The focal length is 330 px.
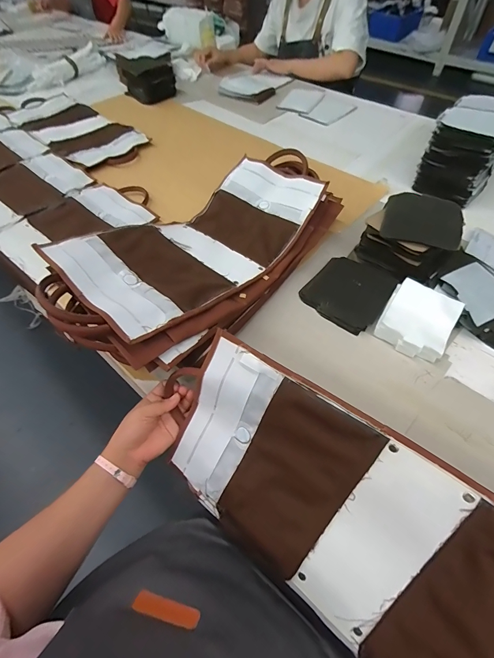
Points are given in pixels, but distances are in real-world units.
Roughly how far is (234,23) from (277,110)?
0.820 meters

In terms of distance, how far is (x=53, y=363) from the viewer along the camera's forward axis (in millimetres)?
1679

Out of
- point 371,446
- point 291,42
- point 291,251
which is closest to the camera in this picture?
point 371,446

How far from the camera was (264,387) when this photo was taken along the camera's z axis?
38.3cm

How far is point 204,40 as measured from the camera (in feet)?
4.749

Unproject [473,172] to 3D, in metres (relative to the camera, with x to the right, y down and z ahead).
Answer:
(0.522, -0.361, 0.753)

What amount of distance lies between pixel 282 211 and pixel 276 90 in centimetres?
87.7

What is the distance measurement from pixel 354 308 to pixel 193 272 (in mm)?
303

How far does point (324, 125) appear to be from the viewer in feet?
3.665

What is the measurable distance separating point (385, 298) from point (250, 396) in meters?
0.371

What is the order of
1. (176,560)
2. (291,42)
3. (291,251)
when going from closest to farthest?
(176,560) < (291,251) < (291,42)

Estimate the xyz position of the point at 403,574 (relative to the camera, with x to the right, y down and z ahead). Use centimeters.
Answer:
(16.3, 25.6, 34.0)

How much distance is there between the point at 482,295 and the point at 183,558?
24.67 inches

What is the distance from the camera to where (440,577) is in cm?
32.1

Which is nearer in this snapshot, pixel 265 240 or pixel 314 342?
pixel 314 342

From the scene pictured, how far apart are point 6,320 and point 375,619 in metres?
1.699

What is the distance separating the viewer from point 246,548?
0.428 metres

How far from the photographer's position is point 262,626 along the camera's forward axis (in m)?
0.362

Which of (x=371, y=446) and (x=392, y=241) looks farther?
(x=392, y=241)

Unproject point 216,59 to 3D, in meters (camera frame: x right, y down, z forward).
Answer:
(-0.127, -1.130, 1.368)

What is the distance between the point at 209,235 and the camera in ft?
2.244

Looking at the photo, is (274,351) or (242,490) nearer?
(242,490)

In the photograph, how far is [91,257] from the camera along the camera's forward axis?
494mm
